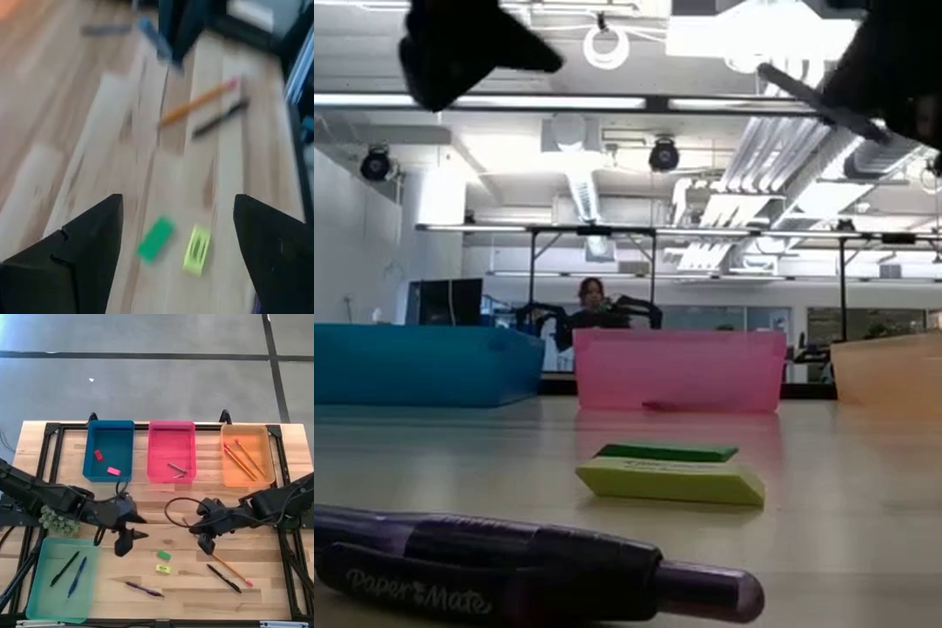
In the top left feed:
**Please estimate how far the green eraser at pixel (156, 240) lies ahead of the gripper tips along its pointing axis.**
158 mm

**I'm the arm. In my wrist camera, how far is the green eraser at pixel (156, 240) above or below where I'm pointing?**
down 129 mm

**How much left-right adjustment before the fingers are lined up with the green eraser at pixel (156, 240)?**
left 13 mm

